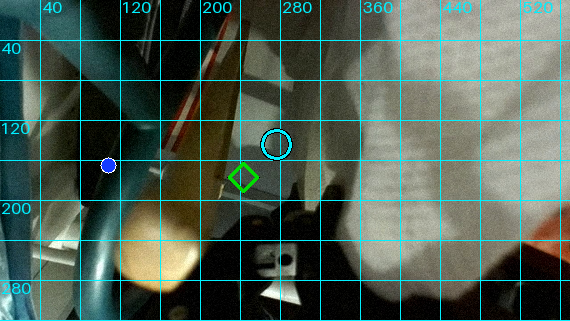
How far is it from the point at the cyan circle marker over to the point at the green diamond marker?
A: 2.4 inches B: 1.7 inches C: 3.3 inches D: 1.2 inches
C: 3.3 inches
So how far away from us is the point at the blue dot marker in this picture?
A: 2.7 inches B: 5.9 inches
B: 5.9 inches
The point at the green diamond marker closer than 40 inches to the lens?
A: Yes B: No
A: Yes
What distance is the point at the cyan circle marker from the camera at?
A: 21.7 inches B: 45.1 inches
A: 21.7 inches
